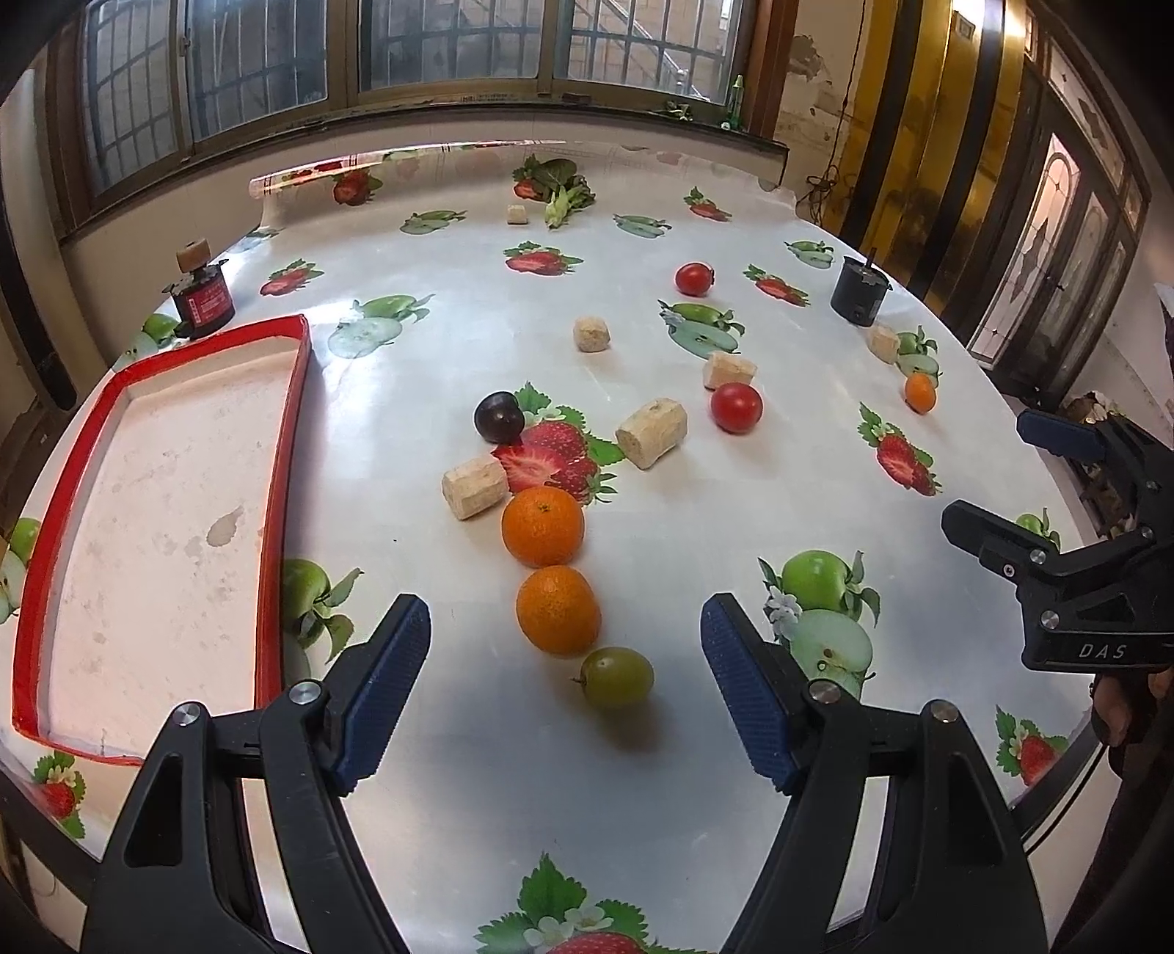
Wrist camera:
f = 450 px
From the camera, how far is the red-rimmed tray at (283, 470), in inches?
Approximately 8.0in
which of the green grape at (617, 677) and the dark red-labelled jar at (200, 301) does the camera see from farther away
The dark red-labelled jar
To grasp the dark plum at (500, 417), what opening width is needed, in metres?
Approximately 0.026m
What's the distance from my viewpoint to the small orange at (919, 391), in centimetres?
Approximately 30.3cm
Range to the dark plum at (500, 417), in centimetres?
Approximately 23.6cm
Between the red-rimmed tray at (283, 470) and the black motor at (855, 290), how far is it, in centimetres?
Approximately 53.9cm
